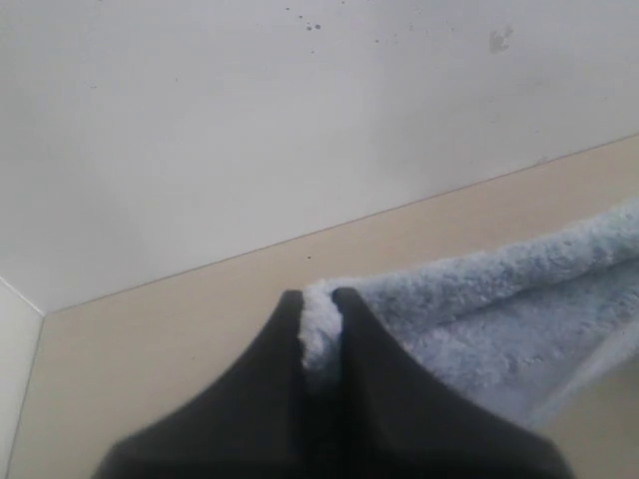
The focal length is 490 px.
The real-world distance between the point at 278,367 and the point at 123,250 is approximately 71.2 cm.
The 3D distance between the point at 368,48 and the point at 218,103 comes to 18.9 cm.
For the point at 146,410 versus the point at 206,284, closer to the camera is the point at 146,410.
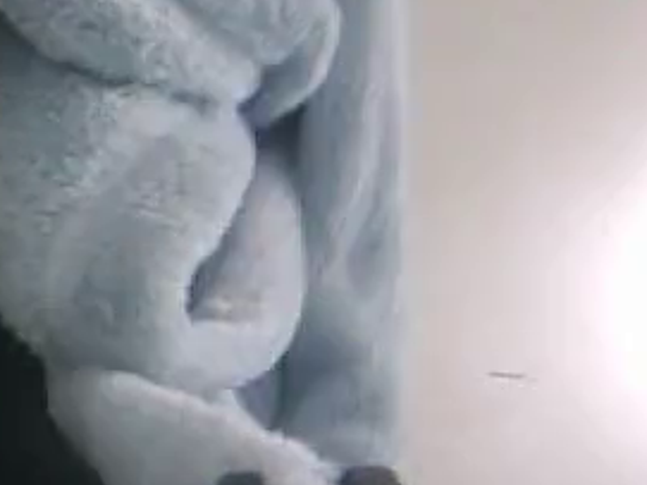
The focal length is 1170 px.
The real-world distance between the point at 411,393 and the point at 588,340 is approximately 9.5 cm.
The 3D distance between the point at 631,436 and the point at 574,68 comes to 16.7 cm.
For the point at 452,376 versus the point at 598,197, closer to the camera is the point at 452,376.
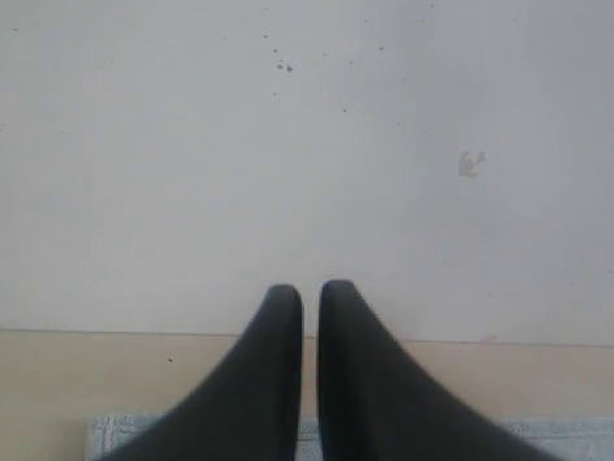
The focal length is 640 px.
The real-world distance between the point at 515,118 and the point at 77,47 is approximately 44.5 cm.
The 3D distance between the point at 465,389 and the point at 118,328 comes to 39.4 cm.
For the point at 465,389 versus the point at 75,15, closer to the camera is the point at 75,15.
